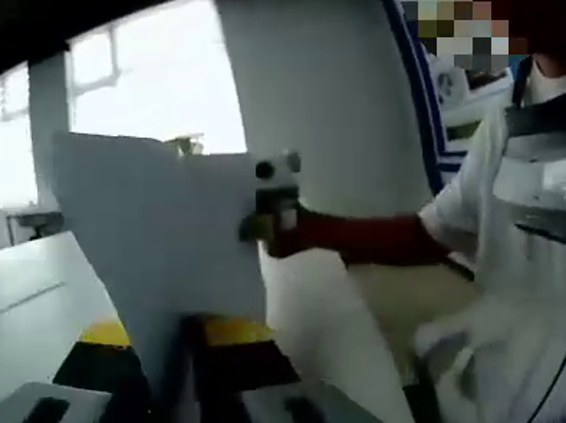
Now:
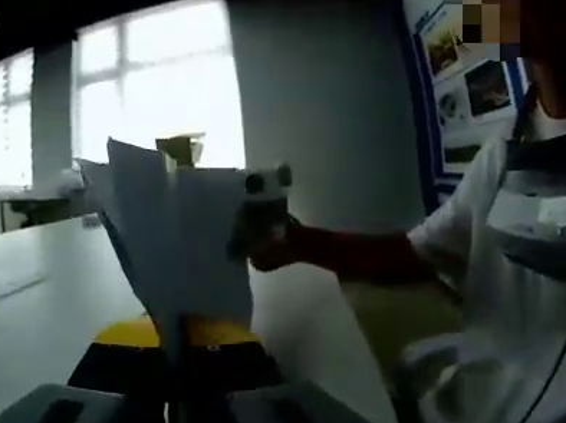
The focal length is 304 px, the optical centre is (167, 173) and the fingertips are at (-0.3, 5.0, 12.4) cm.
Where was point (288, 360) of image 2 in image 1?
[302, 353]
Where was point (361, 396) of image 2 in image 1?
[374, 388]
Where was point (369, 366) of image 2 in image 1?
[386, 354]
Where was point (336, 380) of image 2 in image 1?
[350, 370]
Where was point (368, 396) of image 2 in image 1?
[386, 386]
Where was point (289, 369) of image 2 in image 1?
[304, 362]
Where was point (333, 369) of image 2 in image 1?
[350, 359]
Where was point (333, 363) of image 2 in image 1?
[350, 353]
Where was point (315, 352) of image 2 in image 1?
[330, 343]
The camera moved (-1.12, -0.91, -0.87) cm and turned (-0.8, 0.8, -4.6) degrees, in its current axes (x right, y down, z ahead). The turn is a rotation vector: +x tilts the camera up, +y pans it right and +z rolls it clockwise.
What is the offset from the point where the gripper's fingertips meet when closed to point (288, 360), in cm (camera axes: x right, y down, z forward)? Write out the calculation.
Match in image 1: (302, 353)
Lens distortion: too large to triangulate
Estimated depth ≈ 25.7 cm
Right of the camera ≈ 12.7 cm
Down from the camera ≈ 19.8 cm
Offset = (right, down, depth) − fingertips = (12.7, 19.8, 25.7) − (-0.3, 5.0, 12.4) = (13.0, 14.8, 13.3) cm
If I closed now, would that point be between the fingertips? no
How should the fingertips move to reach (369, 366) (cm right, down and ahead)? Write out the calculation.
Match in image 1: (386, 354)
Lens distortion: too large to triangulate
Estimated depth ≈ 20.5 cm
Right of the camera ≈ 20.2 cm
Down from the camera ≈ 19.3 cm
Offset = (right, down, depth) − fingertips = (20.2, 19.3, 20.5) − (-0.3, 5.0, 12.4) = (20.5, 14.3, 8.1) cm
If I closed now, would that point be between the fingertips? no
